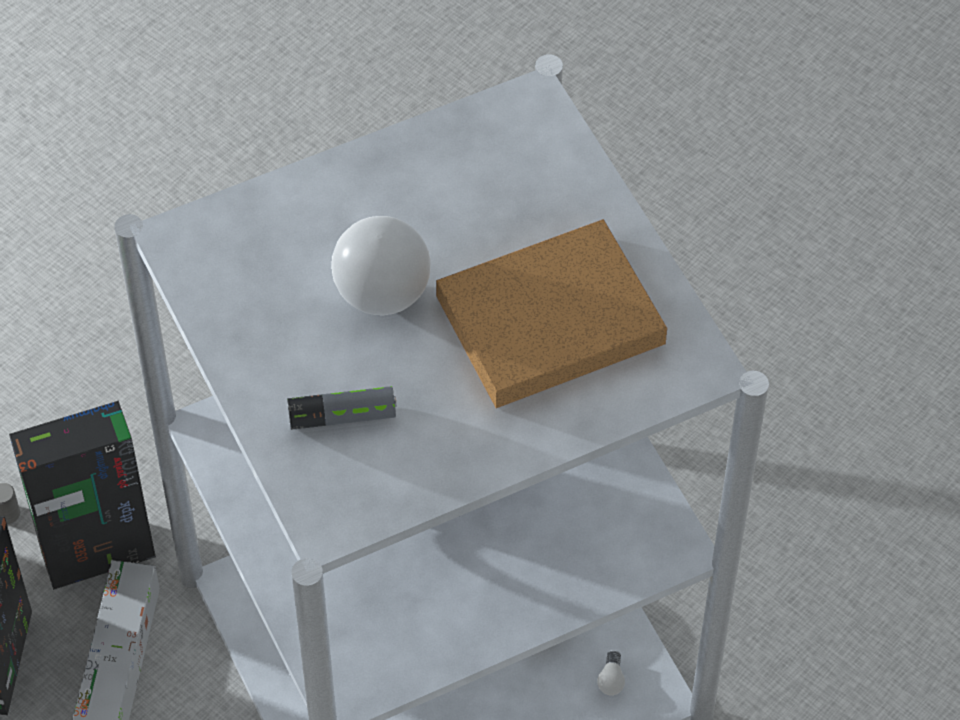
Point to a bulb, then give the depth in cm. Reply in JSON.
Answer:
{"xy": [611, 675], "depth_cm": 223.3}

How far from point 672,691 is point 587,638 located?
0.277ft

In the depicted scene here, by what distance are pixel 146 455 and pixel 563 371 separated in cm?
67.7

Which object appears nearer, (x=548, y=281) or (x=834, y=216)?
(x=548, y=281)

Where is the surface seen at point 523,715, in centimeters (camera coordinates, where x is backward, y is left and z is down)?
(-223.8, -3.6, 29.1)

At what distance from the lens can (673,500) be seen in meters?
2.06

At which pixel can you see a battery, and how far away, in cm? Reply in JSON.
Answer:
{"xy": [341, 407], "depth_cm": 178.9}

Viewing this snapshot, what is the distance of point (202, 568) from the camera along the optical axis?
2.31m

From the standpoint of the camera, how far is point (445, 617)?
6.585 ft

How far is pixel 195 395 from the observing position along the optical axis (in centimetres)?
242.0

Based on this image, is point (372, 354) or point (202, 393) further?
point (202, 393)

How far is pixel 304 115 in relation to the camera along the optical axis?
2.59m

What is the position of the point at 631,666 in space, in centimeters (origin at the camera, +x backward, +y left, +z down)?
(-226.3, -12.6, 25.4)

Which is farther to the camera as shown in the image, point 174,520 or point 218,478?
point 174,520

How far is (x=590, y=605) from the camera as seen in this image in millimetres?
2013

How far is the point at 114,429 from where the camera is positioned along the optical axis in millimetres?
2170

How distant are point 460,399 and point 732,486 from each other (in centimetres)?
22.6

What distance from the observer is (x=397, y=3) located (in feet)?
8.76

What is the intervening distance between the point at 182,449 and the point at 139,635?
0.765ft
